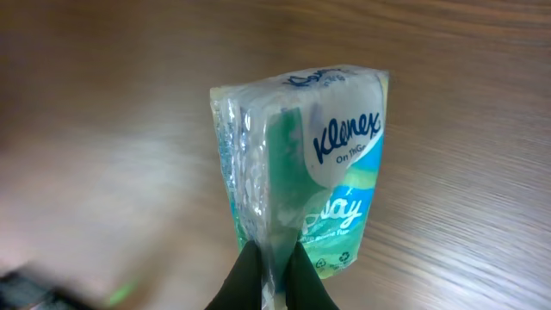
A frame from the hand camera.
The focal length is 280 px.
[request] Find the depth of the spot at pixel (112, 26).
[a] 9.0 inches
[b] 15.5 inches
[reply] [a]
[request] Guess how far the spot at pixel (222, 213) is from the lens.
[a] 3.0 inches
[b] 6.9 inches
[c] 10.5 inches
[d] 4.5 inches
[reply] [c]
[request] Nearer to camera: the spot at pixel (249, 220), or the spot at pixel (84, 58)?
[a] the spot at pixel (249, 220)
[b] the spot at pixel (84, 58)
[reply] [a]
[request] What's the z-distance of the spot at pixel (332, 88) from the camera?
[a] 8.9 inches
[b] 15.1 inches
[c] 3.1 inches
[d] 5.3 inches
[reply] [c]
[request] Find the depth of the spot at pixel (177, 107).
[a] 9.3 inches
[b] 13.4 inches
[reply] [a]
